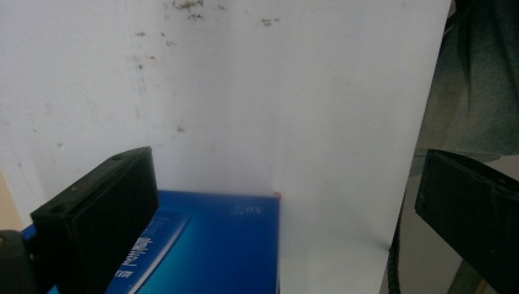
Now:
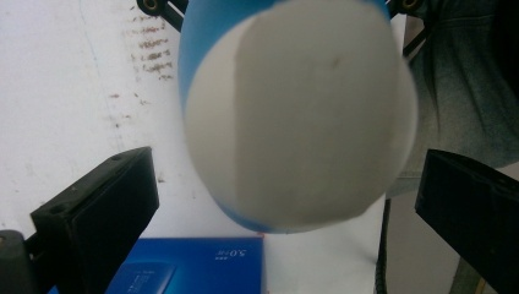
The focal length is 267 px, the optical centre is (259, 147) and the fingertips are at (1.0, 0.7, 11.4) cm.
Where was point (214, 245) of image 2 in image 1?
[230, 201]
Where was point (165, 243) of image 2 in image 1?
[180, 195]
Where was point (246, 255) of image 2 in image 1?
[262, 214]
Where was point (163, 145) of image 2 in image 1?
[186, 91]
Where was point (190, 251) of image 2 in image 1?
[205, 204]
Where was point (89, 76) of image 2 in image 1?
[117, 10]
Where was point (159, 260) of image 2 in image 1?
[175, 209]
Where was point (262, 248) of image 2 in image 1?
[278, 209]
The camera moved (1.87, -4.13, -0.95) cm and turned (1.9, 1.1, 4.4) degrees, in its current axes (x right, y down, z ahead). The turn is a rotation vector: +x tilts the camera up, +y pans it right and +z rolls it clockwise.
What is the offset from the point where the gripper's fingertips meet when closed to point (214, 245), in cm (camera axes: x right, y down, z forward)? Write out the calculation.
Same point in image 1: (230, 201)
Lens distortion: small
Corrected for the turn = (230, 201) rotated by (-1.9, -1.1, -4.4) degrees = (229, 213)
Disparity in y = 213 - 245 = -32 px
Pixels from centre = 213 - 147 = 66 px
Depth = (focal length * move down - pixels from centre * move ahead) / disparity = (267 * (-4.13) - 66 * (-0.95)) / (-32) = (-1102.71 - (-62.7)) / (-32) = -1040.01 / (-32) = 32.5 cm
Right of the camera ~ -5.5 cm
Down from the camera ~ 12.1 cm
From the fingertips = (right, down, depth) - fingertips = (-5.5, 12.1, 32.5) - (1.0, 0.7, 11.4) = (-6.5, 11.4, 21.1) cm
Between the fingers? no
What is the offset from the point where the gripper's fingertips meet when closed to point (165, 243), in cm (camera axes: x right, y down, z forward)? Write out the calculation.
Same point in image 1: (180, 195)
Lens distortion: small
Corrected for the turn = (180, 195) rotated by (-1.9, -1.1, -4.4) degrees = (178, 211)
Disparity in y = 211 - 243 = -32 px
Pixels from centre = 211 - 147 = 64 px
Depth = (focal length * move down - pixels from centre * move ahead) / disparity = (267 * (-4.13) - 64 * (-0.95)) / (-32) = (-1102.71 - (-60.8)) / (-32) = -1041.91 / (-32) = 32.6 cm
Right of the camera = (x - centre x) * depth / focal length = (165 - 259) * 32.6 / 267 = -11.5 cm
Down from the camera = (y - centre y) * depth / focal length = (243 - 147) * 32.6 / 267 = 11.7 cm
From the fingertips = (right, down, depth) - fingertips = (-11.5, 11.7, 32.6) - (1.0, 0.7, 11.4) = (-12.5, 11.0, 21.2) cm
Between the fingers? no
